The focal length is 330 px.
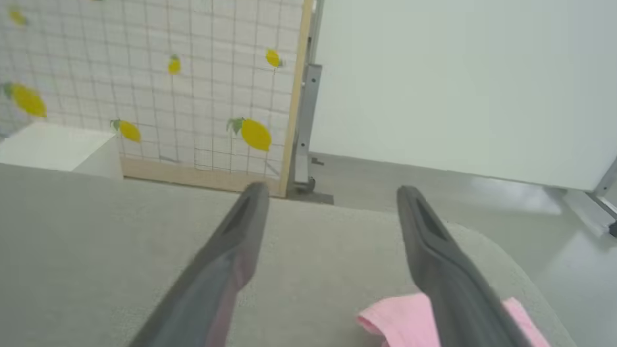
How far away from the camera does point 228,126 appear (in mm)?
850

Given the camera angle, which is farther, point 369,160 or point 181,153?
point 369,160

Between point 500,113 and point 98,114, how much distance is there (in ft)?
3.723

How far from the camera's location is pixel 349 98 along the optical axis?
0.960 meters

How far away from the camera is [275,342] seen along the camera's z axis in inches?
9.78

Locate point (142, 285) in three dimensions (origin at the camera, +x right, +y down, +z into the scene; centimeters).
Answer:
(-13.5, 9.2, 27.2)

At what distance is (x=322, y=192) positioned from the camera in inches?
39.63

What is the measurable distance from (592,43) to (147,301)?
117.7 centimetres

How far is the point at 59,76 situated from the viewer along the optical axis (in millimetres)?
791

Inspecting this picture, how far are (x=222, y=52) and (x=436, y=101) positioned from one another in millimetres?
619

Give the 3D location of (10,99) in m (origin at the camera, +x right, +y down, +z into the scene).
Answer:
(-0.760, -0.188, 0.827)

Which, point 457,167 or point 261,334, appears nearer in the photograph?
point 261,334

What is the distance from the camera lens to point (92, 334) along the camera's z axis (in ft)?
0.764

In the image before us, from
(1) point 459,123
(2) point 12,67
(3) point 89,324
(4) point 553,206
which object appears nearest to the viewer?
(3) point 89,324

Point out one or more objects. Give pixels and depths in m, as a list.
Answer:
- garment [403,339]: 0.210 m

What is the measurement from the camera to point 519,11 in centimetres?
80.9

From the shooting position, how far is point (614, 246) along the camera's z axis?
959 millimetres

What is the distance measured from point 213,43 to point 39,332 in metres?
0.654
